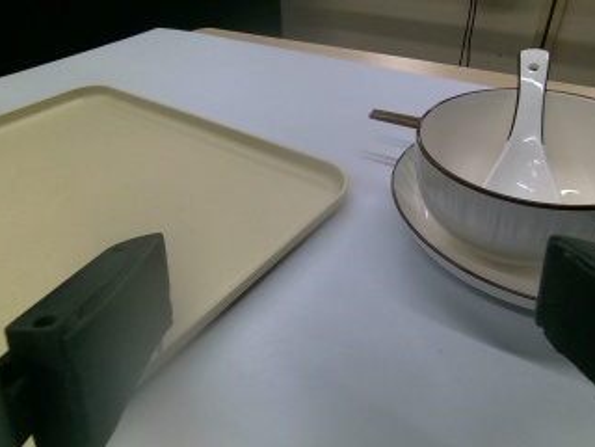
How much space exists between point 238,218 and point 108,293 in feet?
0.68

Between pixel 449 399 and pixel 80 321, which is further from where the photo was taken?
pixel 449 399

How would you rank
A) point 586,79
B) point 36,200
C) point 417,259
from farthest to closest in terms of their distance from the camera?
point 586,79 → point 36,200 → point 417,259

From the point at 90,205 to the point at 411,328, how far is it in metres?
0.24

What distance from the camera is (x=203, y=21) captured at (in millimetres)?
1098

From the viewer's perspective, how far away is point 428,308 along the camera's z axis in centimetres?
20.6

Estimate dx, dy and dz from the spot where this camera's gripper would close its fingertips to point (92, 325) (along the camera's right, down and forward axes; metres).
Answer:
(-0.046, 0.007, -0.048)

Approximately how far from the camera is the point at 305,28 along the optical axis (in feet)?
5.78

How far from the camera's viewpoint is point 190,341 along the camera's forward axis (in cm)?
20.4

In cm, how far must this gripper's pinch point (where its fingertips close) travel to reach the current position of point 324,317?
10.4

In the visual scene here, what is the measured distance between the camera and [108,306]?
2.66 inches

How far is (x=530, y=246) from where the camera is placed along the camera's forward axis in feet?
0.55

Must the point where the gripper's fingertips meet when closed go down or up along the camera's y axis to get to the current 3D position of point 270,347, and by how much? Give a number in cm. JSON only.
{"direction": "down", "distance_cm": 5.2}

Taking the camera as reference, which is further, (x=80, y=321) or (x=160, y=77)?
(x=160, y=77)

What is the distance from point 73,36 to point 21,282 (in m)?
0.80

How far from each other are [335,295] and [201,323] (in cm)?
7.1

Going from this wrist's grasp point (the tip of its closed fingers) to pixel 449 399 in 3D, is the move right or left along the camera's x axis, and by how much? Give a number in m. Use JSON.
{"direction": "right", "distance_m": 0.051}

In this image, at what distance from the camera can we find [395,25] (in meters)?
1.52

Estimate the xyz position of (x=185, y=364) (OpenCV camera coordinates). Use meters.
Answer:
(-0.053, 0.067, 0.195)

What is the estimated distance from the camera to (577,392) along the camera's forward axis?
16.5cm

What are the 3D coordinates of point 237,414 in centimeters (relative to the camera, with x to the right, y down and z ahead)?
(-2.6, 8.2, 17.3)

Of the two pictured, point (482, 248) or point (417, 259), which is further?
point (417, 259)

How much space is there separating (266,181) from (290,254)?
8.0cm

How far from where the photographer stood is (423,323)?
7.83 inches

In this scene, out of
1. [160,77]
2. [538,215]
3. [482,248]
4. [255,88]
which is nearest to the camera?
[538,215]

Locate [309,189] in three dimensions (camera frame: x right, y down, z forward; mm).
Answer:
(9, -25, 292)

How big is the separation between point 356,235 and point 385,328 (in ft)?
0.23
